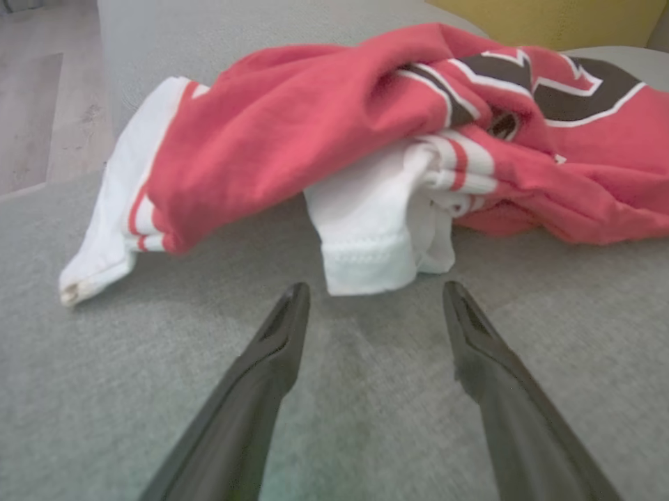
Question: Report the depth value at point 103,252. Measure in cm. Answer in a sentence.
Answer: Its depth is about 13.5cm.

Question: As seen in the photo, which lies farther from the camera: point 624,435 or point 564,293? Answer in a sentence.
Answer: Point 564,293 is further.

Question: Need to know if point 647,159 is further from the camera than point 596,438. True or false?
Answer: true

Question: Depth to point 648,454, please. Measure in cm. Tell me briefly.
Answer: Depth: 8.0cm.

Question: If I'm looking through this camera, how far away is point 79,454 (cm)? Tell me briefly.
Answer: Estimated at 9.8cm.

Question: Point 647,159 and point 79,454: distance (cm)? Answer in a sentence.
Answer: I get 21.3cm.

